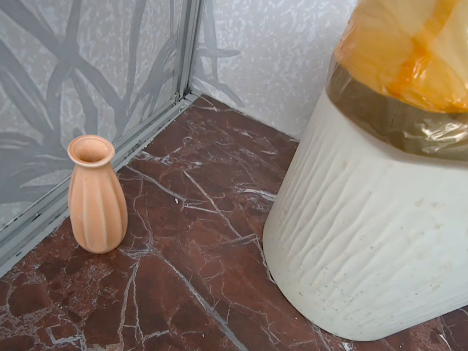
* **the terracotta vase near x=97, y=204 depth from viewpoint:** 272mm
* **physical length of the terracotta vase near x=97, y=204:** 122mm
